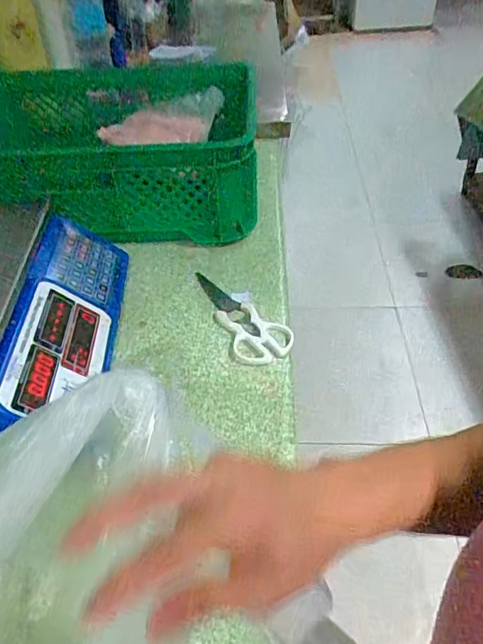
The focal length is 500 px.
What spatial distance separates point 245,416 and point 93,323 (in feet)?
0.695

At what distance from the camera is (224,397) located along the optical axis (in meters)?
0.558

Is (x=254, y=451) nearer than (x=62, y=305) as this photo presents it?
Yes

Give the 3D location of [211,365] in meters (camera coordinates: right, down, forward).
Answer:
(-0.036, 0.051, 0.591)

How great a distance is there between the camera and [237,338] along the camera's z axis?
61.5 centimetres

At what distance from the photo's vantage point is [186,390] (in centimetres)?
56.5

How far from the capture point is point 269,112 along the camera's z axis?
980mm

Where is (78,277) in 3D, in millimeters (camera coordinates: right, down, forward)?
(-203, -55, 624)

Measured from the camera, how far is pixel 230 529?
23.2 centimetres

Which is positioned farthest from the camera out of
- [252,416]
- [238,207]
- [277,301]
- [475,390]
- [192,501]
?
[475,390]

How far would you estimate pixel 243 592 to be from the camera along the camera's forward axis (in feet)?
0.742

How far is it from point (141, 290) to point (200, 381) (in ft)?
0.608

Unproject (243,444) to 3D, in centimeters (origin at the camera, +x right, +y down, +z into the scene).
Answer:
(0.2, 12.7, 51.6)

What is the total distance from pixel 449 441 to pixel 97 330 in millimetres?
405

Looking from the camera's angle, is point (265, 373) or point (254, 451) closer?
point (254, 451)

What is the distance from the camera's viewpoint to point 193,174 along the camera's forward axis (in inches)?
27.33

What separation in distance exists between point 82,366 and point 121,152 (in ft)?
1.061

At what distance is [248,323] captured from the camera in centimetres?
63.5

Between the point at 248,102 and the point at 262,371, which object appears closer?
the point at 262,371

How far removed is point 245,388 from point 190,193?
1.042 feet

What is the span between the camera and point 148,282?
2.302ft

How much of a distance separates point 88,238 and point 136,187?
0.113 metres

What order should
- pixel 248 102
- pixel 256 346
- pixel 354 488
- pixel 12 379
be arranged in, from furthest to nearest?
1. pixel 248 102
2. pixel 256 346
3. pixel 12 379
4. pixel 354 488
